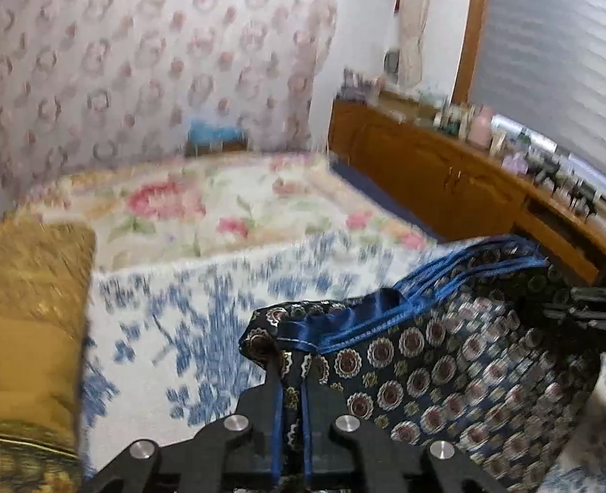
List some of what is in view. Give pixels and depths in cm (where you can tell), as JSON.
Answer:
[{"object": "wooden cabinet", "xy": [445, 173], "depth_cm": 140.1}, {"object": "mustard-gold cushion", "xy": [4, 352]}, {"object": "pink-flowered cover", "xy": [197, 213], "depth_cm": 87.6}, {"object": "blue-and-white floral sheet", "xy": [177, 312], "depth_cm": 21.6}, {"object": "navy patterned garment", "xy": [445, 372]}]

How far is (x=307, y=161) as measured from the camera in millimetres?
1375

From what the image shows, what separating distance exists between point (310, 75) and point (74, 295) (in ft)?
6.807

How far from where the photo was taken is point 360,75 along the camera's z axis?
185.0 centimetres

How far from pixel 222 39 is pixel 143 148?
82.2cm

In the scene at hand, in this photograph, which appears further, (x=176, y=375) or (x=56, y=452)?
(x=176, y=375)

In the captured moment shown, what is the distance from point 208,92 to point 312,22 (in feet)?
2.722

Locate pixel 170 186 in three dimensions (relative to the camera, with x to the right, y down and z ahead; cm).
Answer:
(-46.9, -22.4, 101.1)

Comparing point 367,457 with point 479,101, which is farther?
point 479,101

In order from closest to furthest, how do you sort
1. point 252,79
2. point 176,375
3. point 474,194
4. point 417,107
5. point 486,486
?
point 486,486
point 176,375
point 474,194
point 417,107
point 252,79

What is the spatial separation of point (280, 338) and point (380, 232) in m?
0.827

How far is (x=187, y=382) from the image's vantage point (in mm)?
169

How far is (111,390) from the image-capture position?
0.491 ft

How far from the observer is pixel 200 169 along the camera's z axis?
1.162 m

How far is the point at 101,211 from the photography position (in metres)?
0.826

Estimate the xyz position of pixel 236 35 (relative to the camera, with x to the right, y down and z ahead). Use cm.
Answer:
(-38.2, -130.9, 150.8)

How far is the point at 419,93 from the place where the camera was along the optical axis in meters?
1.643

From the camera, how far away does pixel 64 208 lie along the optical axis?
794mm
